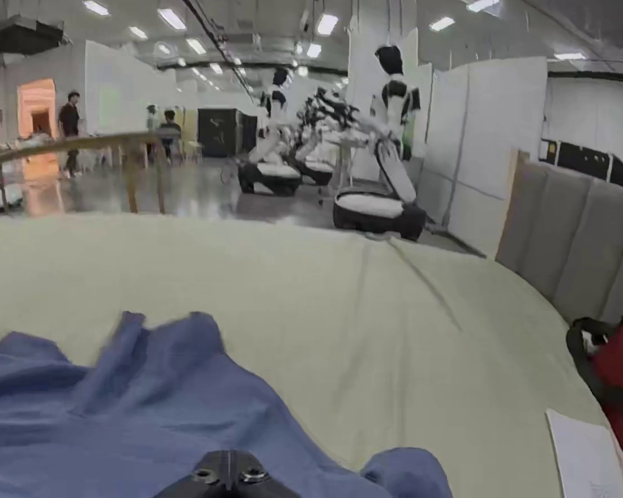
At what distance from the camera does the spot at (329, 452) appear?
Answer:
10.1in or so.
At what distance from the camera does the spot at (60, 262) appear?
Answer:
21.6in or so.
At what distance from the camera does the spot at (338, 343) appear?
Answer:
16.7in or so.
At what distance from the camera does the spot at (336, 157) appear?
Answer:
179.3in or so.
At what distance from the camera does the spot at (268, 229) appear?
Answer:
36.0in or so.
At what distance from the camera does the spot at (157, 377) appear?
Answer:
11.1in or so.
